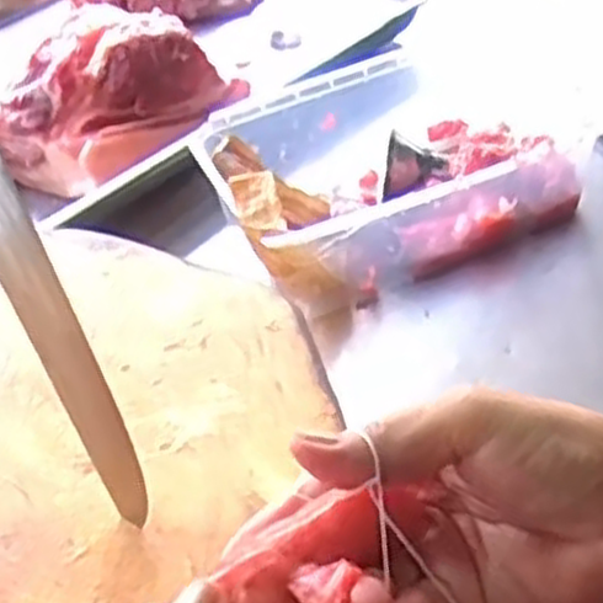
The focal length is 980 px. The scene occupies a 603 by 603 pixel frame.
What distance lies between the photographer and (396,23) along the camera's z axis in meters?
0.828

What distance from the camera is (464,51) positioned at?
107.6 cm

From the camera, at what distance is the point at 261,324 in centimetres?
50.5

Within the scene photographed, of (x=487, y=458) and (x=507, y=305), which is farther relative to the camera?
(x=507, y=305)

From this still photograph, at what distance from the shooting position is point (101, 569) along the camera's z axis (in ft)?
1.342

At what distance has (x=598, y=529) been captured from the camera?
0.301 metres

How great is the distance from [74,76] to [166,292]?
27.2 cm

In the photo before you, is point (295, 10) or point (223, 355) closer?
point (223, 355)

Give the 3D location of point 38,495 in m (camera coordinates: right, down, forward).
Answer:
(-0.119, 0.088, 0.441)

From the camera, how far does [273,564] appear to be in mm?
301

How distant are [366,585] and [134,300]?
27.7 centimetres

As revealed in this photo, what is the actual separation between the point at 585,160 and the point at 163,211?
0.310 metres

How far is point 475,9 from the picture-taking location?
105.1cm

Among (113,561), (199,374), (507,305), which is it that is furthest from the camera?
(507,305)

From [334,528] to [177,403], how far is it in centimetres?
18.2

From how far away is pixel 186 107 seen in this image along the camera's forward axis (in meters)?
0.758

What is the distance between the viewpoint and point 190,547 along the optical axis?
16.25 inches

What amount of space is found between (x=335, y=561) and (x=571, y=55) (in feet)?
2.735

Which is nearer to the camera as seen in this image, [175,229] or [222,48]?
[175,229]

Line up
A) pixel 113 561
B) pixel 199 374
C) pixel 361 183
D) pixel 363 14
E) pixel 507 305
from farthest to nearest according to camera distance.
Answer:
1. pixel 363 14
2. pixel 361 183
3. pixel 507 305
4. pixel 199 374
5. pixel 113 561

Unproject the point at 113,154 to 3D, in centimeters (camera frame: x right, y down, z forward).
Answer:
(-13.8, -10.8, 71.8)

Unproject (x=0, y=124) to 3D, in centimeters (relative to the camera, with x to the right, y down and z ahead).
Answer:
(-22.6, -13.3, 73.6)

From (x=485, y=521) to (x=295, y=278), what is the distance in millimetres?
301
